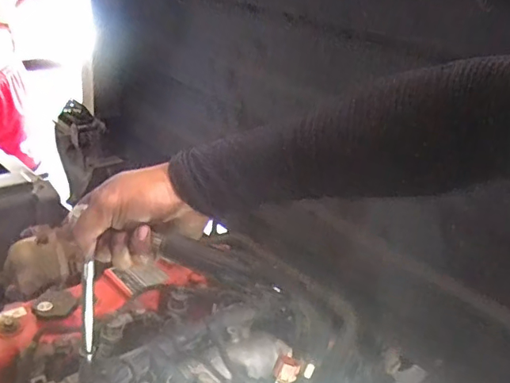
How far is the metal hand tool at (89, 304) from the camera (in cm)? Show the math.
Opposite edges: (88, 260), (87, 362)
Physical size parallel to the image plane ≈ 10.3 cm
Size in pixels = sqrt((88 - 87)^2 + (362 - 260)^2) = 102 px
Focal length ≈ 500 px
Distance from the camera = focal length * physical size / size in pixels = 500 * 10.3 / 102 = 50.5 cm
